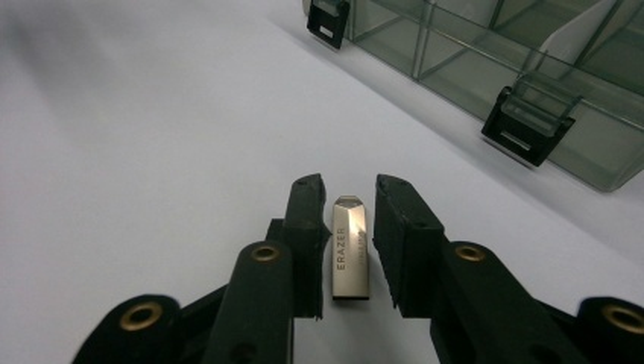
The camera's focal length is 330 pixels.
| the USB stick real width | 0.4 inches |
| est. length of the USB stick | 1.4 inches |
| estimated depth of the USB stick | 4.3 inches |
